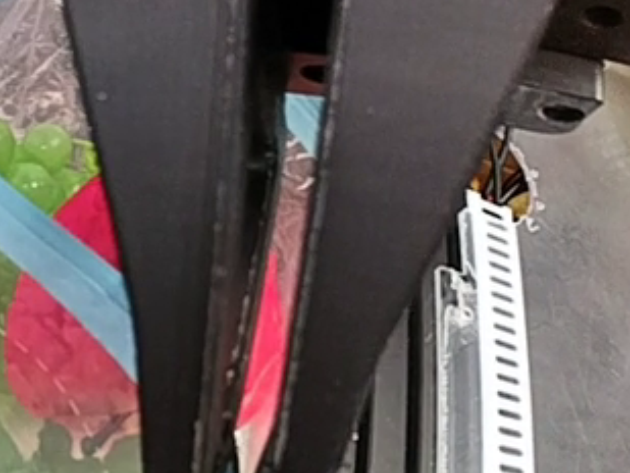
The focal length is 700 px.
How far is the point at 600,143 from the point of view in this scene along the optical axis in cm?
59.1

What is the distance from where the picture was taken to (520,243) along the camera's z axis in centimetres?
45.9

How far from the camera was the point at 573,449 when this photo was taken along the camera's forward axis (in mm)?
388

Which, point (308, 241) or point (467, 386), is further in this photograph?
point (467, 386)

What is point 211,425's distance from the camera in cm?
7.1

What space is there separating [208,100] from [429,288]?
0.34 m

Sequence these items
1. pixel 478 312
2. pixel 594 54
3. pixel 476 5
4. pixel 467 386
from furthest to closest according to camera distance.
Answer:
pixel 478 312 > pixel 467 386 > pixel 594 54 > pixel 476 5

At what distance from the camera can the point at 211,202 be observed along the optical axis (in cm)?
6.4

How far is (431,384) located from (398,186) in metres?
0.32

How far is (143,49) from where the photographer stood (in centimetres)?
6.1

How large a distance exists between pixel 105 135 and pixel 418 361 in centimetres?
32.2

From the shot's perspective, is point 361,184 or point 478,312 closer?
point 361,184

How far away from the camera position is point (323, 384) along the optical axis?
0.224 ft

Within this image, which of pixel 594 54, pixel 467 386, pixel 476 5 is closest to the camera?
pixel 476 5

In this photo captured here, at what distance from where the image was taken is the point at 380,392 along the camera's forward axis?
0.35m

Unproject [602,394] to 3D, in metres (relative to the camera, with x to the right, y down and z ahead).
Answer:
(0.190, 0.098, 0.425)

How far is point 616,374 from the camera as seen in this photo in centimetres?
44.2

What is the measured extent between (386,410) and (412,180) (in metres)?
0.29

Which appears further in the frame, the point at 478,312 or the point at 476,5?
the point at 478,312

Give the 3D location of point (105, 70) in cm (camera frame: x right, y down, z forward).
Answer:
(-1.9, -1.6, 6.2)

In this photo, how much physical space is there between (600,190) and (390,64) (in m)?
0.54

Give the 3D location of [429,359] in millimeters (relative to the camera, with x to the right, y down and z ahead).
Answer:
(62, 65, 370)

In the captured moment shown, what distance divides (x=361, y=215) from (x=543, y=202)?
1.521 feet
